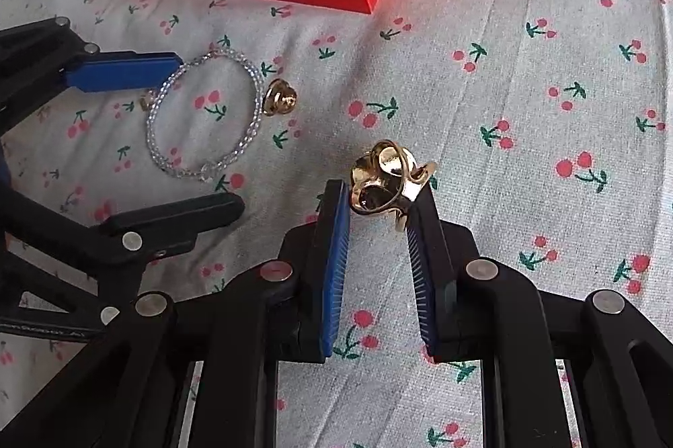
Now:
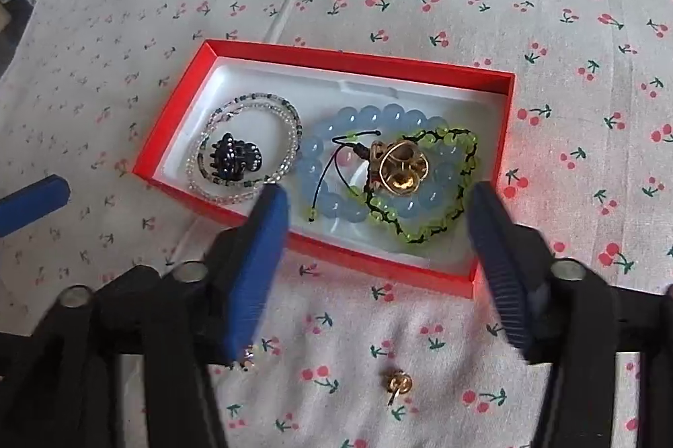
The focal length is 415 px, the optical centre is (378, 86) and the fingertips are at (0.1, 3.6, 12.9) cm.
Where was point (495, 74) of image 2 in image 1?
out of view
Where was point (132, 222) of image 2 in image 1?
[75, 0]
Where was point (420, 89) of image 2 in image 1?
out of view
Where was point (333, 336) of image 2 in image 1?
[229, 57]
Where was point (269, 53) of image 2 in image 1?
out of view
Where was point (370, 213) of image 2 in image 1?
out of view
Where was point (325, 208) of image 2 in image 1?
out of view
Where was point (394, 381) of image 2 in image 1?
[279, 98]
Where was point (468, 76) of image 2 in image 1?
out of view
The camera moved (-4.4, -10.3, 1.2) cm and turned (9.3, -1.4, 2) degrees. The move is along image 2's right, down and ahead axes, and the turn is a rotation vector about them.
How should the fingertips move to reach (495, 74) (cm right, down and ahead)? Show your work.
Same point in image 1: out of view, so can't triangulate
Depth by eye ≈ 17.7 cm
Right of the camera = (x − centre x) × depth ÷ focal length = (495 − 378) × 17.7 ÷ 415 = 5.0 cm
Down from the camera = (y − centre y) × depth ÷ focal length = (74 − 86) × 17.7 ÷ 415 = -0.5 cm
Offset = (right, down, depth) − fingertips = (5.0, -0.5, 17.7) − (0.1, 3.6, 12.9) = (4.9, -4.1, 4.8) cm
Is that point where the fingertips would close? no
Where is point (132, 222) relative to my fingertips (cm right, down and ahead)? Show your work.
Same point in image 1: (75, 0)
Lens distortion: too large to triangulate
Depth by eye ≈ 22.8 cm
Right of the camera ≈ -16.3 cm
Down from the camera ≈ 9.0 cm
Offset = (right, down, depth) − fingertips = (-16.3, 9.0, 22.8) − (0.1, 3.6, 12.9) = (-16.4, 5.4, 9.9) cm
Is that point where the fingertips would close? no
